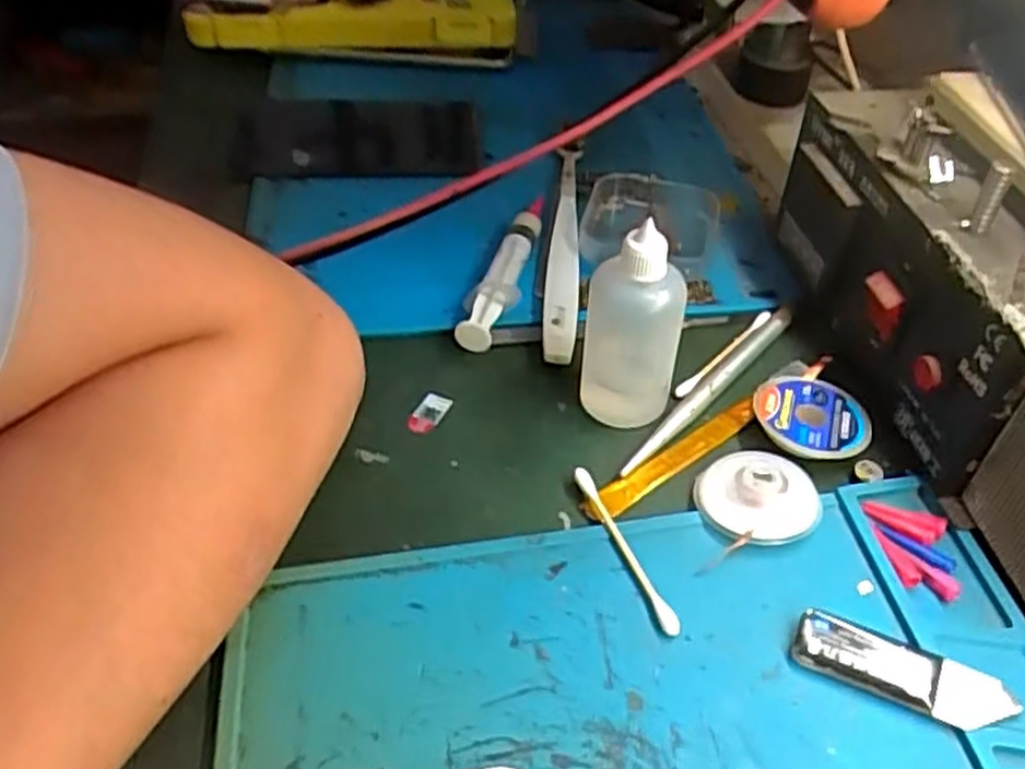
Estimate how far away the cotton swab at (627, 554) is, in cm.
28.9
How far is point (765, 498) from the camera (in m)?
0.301
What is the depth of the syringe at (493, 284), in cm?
38.1
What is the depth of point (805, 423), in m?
0.330
